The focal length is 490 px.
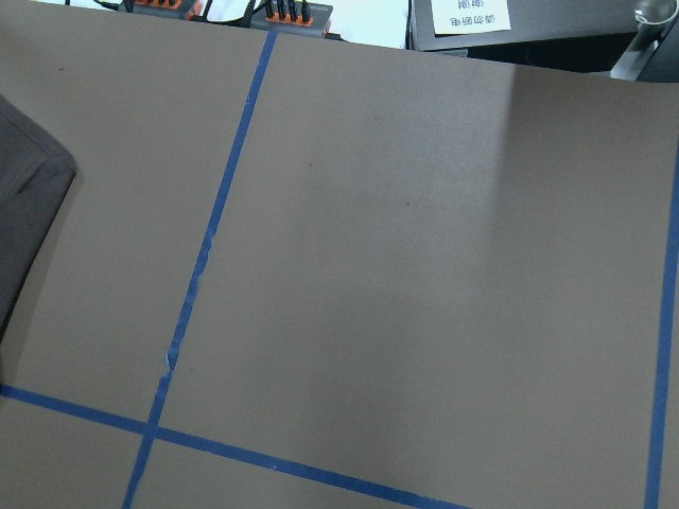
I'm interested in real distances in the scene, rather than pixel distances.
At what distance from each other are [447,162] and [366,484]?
11.30 inches

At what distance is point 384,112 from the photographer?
0.474 m

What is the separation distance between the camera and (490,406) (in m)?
0.399

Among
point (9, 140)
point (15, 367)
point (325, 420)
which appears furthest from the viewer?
point (9, 140)

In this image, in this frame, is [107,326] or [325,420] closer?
[325,420]

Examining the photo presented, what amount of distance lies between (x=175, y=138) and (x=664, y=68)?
50.9 cm

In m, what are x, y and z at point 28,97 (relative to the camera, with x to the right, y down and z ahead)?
(-0.331, -0.165, 0.518)

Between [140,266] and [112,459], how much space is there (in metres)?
0.168

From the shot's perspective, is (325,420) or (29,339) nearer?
(325,420)

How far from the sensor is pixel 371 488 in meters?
0.392

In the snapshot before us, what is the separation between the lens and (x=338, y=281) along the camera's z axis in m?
0.436

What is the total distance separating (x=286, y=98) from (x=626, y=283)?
1.158 ft

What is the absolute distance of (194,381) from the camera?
0.425m

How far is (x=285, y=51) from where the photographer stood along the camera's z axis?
501 millimetres

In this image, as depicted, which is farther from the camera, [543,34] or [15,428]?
[543,34]

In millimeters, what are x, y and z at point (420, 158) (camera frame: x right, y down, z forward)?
(75, -88, 459)

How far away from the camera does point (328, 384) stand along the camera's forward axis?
0.415 meters

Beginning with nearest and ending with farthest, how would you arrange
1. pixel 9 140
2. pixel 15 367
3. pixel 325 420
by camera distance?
pixel 325 420 < pixel 15 367 < pixel 9 140

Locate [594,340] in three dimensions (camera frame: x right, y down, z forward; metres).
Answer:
(0.209, 0.073, 0.405)

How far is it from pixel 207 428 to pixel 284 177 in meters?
0.234

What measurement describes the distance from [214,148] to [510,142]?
28.2 cm

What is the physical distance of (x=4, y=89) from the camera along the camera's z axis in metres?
0.523

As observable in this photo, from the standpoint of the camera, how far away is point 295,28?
58.9cm
